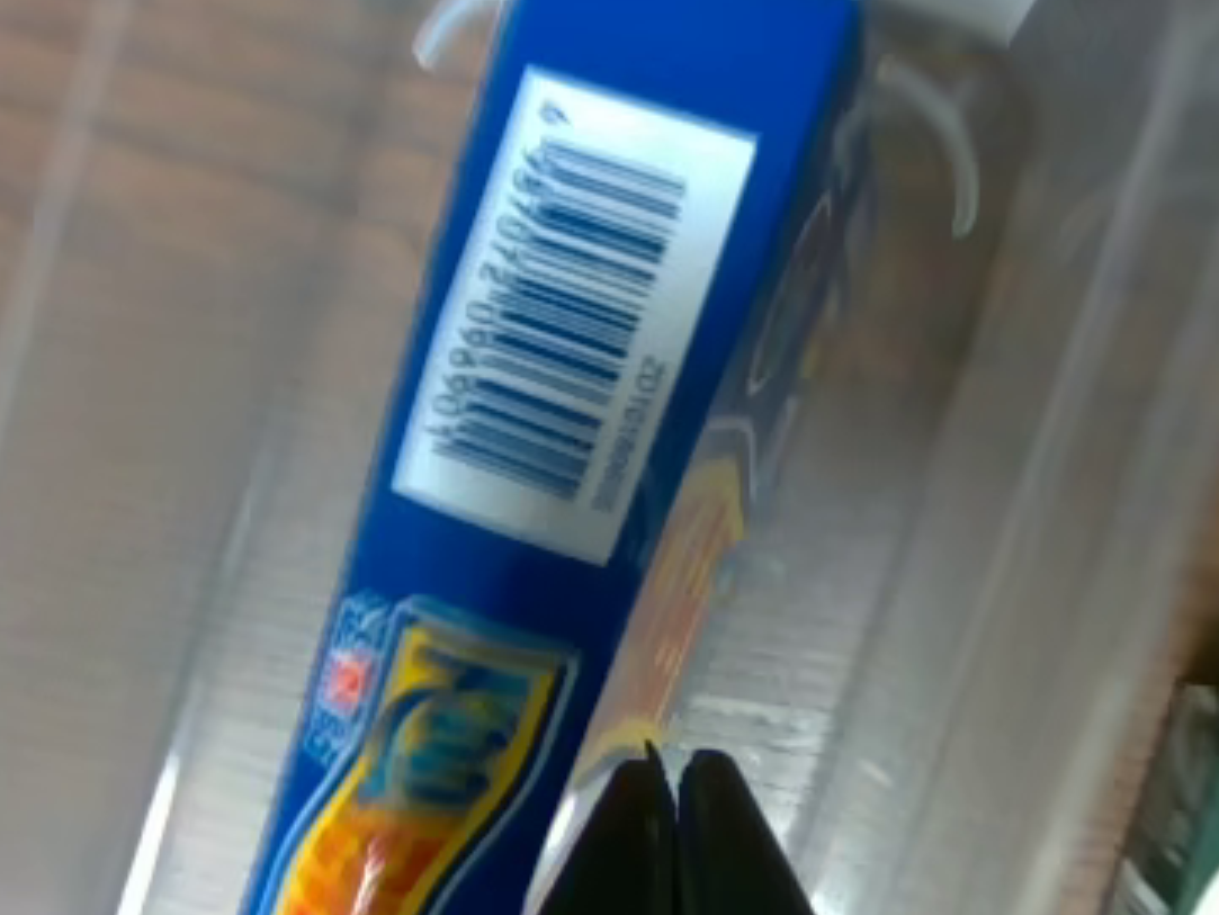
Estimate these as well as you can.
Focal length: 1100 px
> Measured from the camera's view, what's the offset of the blue box near <663, 146> from the barcode near <595, 241> in left/right, up/down and forward/back?
0.005 m to the right, 0.007 m up, 0.001 m back
> Does the barcode measure narrower than 0.04 m? True or false?
true
